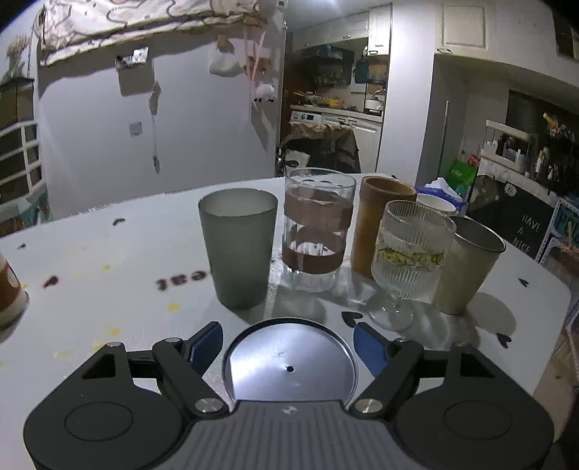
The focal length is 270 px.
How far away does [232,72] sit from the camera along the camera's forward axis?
0.923 meters

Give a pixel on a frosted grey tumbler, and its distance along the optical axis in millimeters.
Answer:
[237,250], 240 millimeters

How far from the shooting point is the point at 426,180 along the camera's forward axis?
1.704 meters

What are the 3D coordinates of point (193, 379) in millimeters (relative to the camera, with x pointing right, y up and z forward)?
(-28, -35, 72)

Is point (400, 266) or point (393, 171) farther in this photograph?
point (393, 171)

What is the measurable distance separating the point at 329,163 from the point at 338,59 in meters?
1.973

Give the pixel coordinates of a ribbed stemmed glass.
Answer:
(409, 257)

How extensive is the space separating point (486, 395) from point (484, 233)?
0.972ft

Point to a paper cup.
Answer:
(9, 293)

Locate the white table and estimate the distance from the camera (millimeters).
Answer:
(109, 289), 285 millimeters

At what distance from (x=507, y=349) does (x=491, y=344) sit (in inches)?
1.03

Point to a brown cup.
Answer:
(380, 224)

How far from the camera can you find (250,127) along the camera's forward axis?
3.638ft

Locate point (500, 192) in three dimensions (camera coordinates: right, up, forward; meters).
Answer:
(1.262, 0.424, 1.197)

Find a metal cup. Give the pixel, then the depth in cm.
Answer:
[467, 264], 24.0 cm

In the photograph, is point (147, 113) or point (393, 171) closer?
point (147, 113)

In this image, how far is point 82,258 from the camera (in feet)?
1.095

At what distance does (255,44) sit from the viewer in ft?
2.868

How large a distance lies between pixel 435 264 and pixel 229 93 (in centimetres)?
112.9

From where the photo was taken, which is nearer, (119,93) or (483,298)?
(483,298)

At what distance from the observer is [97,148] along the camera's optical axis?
83.9cm

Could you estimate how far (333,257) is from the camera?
0.290 metres

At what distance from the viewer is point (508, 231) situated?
121.3 cm
